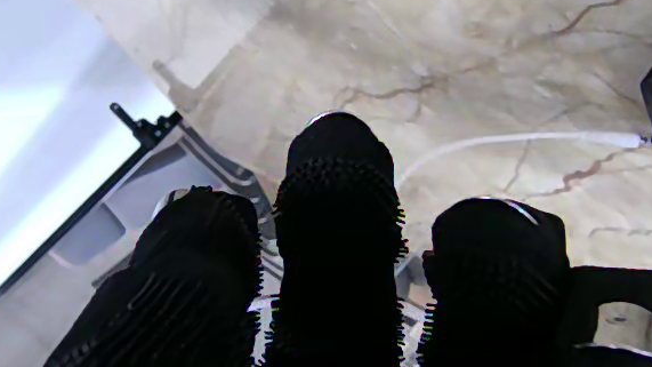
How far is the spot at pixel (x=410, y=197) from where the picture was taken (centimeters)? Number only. 49.8
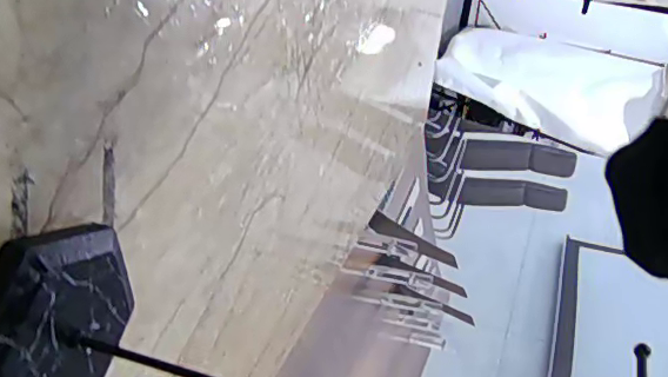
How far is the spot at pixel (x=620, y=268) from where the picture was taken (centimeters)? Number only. 104.5
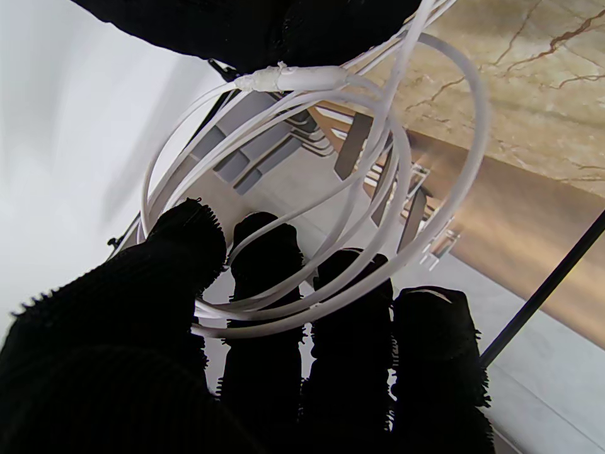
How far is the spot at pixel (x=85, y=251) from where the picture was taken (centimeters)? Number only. 131.7
